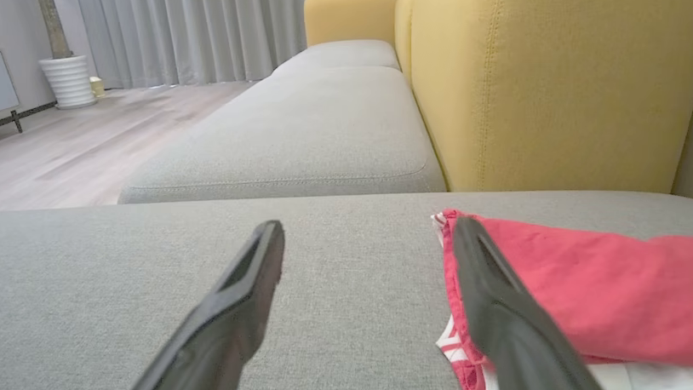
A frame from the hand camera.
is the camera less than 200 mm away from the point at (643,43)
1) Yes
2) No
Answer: 2
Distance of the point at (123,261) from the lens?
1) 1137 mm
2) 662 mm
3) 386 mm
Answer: 3
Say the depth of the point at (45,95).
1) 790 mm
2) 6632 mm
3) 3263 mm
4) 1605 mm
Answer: 3
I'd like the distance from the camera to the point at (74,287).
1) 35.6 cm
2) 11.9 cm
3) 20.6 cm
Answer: 1
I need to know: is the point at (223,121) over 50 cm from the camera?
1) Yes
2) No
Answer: 1
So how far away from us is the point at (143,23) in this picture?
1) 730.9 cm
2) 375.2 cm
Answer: 2
